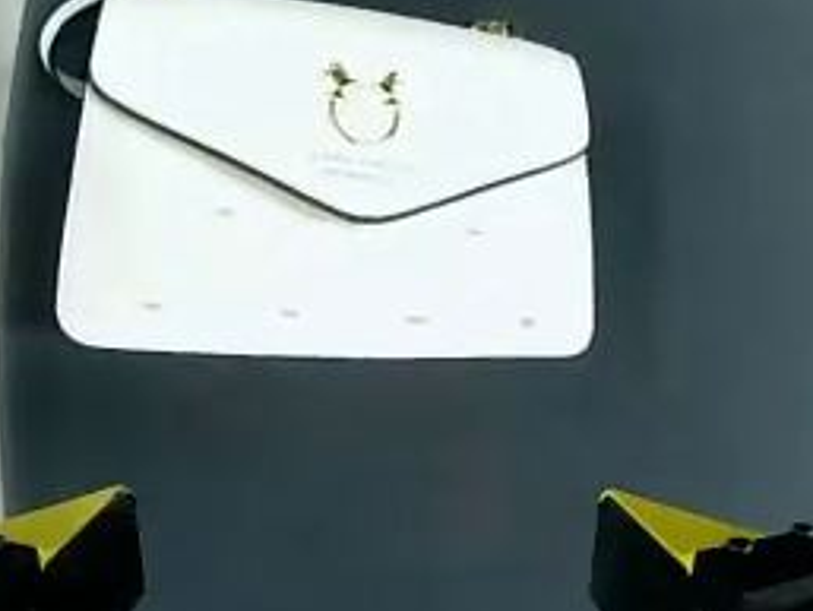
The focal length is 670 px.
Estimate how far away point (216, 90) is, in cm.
21.7
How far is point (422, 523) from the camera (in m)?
0.29
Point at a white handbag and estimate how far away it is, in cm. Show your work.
Location: (311, 182)
Edges: (316, 4), (316, 356)
Size in the image = 356 − 4 = 352 px
Actual size ≈ 12.6 cm
Depth = focal length × actual size ÷ size in the image = 670 × 12.6 ÷ 352 = 24.0 cm
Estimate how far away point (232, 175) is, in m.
0.22
